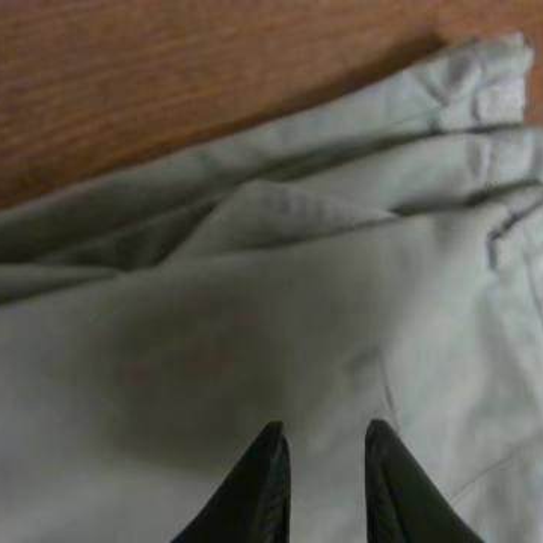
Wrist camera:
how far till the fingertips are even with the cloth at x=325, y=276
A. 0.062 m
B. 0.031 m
A. 0.062 m
